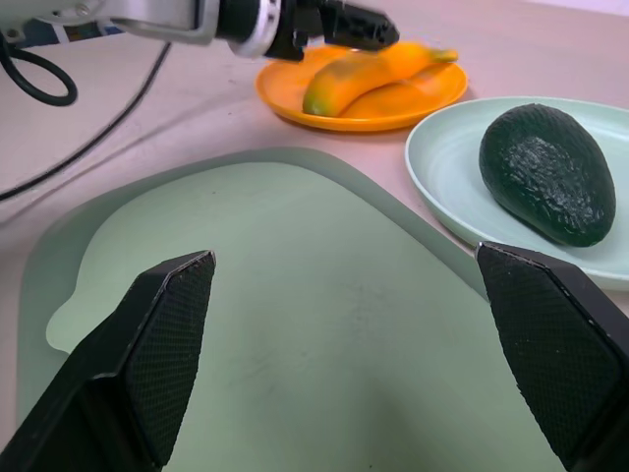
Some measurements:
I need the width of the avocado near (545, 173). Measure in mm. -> 84 millimetres
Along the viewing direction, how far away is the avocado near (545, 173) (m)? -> 0.210 metres
